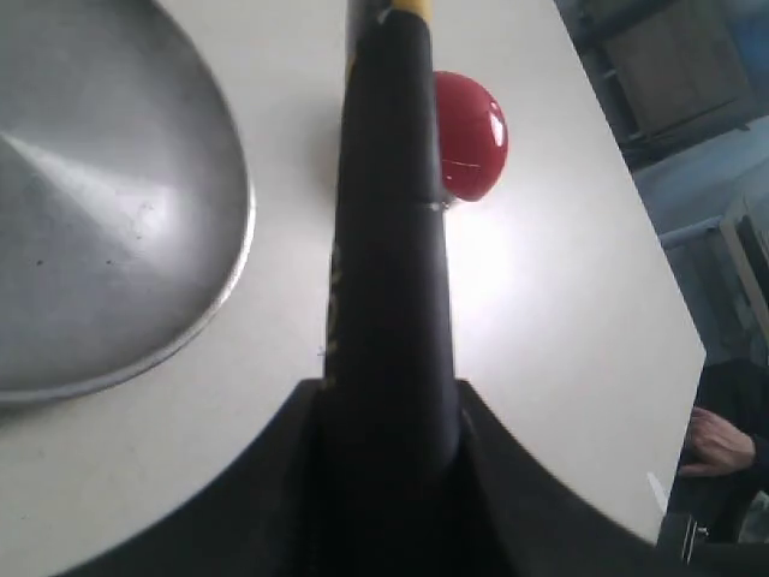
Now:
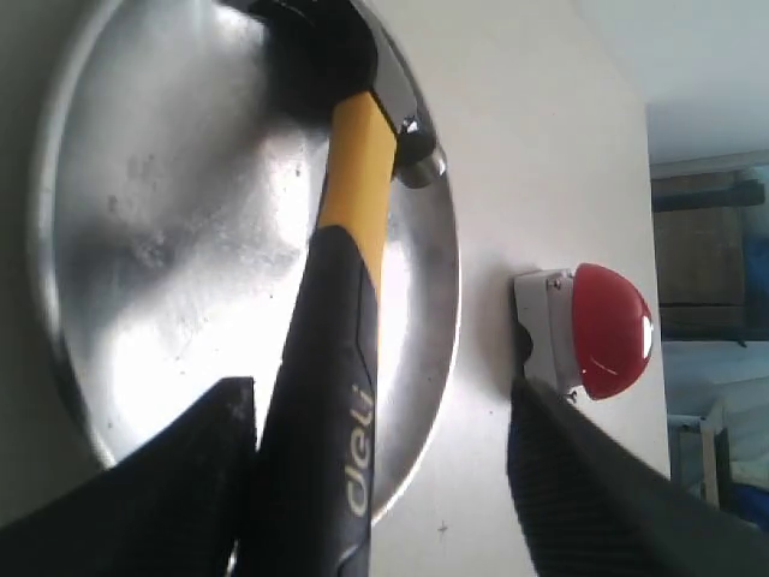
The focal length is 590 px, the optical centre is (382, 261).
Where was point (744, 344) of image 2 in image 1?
[746, 127]
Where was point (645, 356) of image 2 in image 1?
[500, 143]
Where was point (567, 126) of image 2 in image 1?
out of view
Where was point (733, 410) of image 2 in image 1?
[758, 195]
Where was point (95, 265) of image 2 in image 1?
out of view
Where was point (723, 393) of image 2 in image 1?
[743, 183]
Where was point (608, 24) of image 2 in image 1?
out of view
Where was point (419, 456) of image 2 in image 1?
[231, 289]
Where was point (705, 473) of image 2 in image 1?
[738, 263]
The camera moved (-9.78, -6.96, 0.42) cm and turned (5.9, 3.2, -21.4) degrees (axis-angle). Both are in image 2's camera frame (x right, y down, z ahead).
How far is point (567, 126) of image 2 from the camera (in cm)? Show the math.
Same point in image 1: out of view, so can't triangulate
Depth ≈ 54.1 cm
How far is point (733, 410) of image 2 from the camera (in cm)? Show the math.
Same point in image 1: (758, 195)
Lens distortion: small
With the camera's turn undone = (758, 195) rotated by (-5.9, -3.2, 21.4) degrees = (703, 387)
Parallax in x = 703 − 733 = -30 px
Pixels from centre = 703 − 382 = 321 px
Depth = (focal length × move right − pixels from centre × move ahead) ÷ parallax = (590 × (-9.78) − 321 × 0.42) ÷ (-30) = (-5770.2 − 134.82) ÷ (-30) = -5905.02 ÷ (-30) = 196.8 cm
